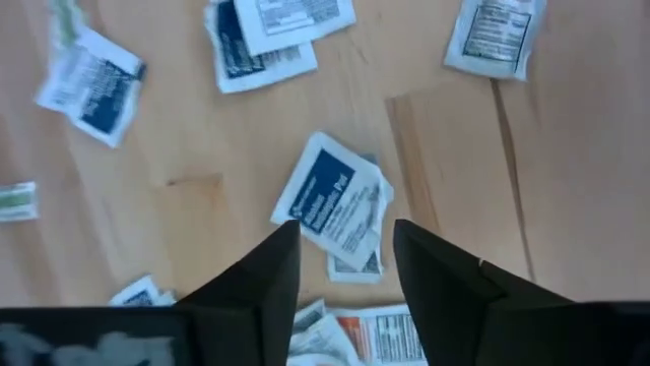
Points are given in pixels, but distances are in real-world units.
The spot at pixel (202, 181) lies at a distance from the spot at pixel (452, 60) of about 14.4 cm.
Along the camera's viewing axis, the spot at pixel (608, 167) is 14.3 cm out.
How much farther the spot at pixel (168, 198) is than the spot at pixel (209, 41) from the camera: 2.9 cm.
